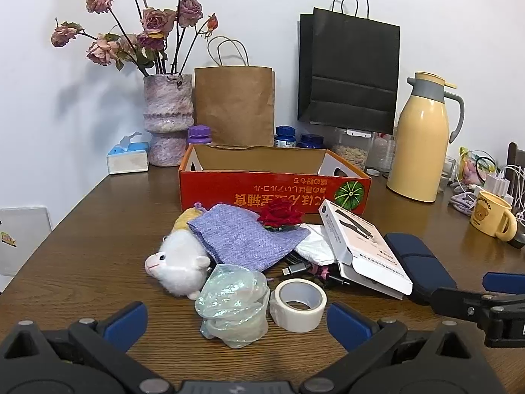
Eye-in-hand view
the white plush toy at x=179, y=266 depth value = 259 mm.
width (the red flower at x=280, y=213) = 51 mm.
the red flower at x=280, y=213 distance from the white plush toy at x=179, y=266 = 146 mm.
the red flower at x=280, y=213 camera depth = 342 mm.
